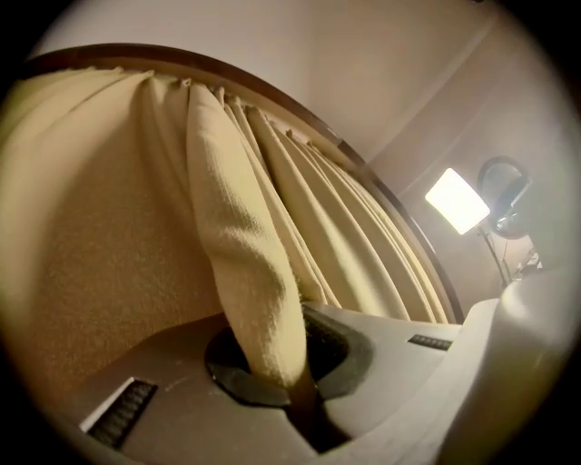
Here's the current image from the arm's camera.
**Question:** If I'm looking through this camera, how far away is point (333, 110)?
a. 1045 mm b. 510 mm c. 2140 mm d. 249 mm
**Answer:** a.

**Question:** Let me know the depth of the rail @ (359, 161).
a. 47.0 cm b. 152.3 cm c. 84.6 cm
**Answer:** c.

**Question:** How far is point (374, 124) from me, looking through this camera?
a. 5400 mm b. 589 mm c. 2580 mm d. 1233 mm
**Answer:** d.

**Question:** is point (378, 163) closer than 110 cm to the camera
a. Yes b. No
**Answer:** b.

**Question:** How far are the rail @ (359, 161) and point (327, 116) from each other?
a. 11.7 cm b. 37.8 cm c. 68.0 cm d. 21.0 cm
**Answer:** c.

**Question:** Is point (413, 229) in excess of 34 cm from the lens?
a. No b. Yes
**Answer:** b.

